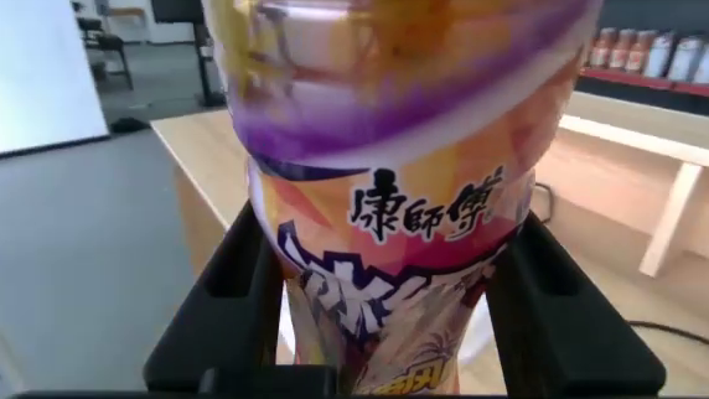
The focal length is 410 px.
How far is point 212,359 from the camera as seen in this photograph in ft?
0.223

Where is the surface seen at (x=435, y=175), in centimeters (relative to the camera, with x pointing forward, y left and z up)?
(6.7, -1.3, 0.4)

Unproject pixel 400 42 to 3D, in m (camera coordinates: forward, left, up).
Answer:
(0.054, -0.006, 0.021)

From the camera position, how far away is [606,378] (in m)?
0.066

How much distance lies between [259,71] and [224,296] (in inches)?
1.86

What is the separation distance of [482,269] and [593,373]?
28 mm

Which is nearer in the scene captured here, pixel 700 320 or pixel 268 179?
pixel 268 179

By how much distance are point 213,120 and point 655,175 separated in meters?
0.941

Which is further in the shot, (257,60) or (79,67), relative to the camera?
(79,67)

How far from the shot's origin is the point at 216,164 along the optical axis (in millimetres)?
817

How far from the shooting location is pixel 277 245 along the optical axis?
89 millimetres

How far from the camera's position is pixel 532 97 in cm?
6.3

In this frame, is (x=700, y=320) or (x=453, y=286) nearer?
(x=453, y=286)

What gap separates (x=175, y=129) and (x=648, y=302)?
3.246 ft

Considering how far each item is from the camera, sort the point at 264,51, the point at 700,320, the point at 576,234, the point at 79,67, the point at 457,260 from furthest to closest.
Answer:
1. the point at 79,67
2. the point at 576,234
3. the point at 700,320
4. the point at 457,260
5. the point at 264,51

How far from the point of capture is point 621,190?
0.584m

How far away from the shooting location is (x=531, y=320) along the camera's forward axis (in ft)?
0.261

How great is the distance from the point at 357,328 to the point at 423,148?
0.048 metres

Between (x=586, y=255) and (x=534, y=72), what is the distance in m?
0.571

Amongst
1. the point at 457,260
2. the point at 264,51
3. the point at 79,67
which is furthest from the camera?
the point at 79,67

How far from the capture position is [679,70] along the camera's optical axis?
1.641 metres

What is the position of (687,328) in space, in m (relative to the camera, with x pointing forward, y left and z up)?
(0.436, -0.353, -0.137)

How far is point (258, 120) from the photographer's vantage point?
6.9 centimetres
